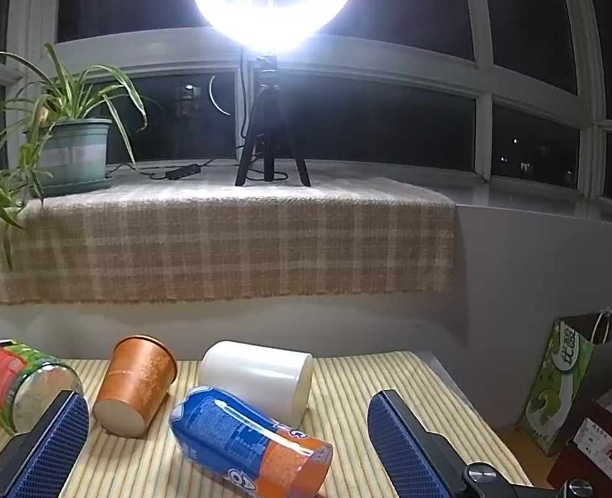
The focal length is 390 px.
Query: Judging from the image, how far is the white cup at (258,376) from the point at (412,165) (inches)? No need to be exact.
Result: 46 in
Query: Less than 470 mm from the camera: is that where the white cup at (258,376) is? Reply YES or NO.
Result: YES
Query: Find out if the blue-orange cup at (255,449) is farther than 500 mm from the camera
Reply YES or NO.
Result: NO
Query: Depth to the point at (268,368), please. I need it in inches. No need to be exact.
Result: 13 in
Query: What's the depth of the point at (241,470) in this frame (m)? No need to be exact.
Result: 0.23 m
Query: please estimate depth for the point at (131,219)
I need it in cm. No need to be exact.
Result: 42 cm
